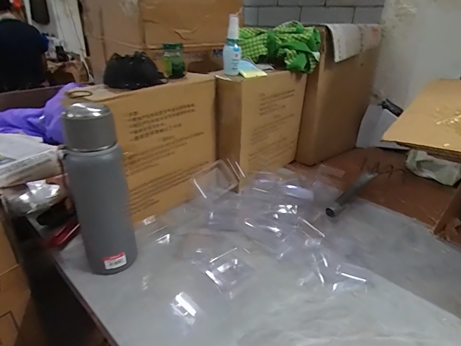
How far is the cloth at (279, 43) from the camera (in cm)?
78.5
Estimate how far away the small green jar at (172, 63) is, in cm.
63.9
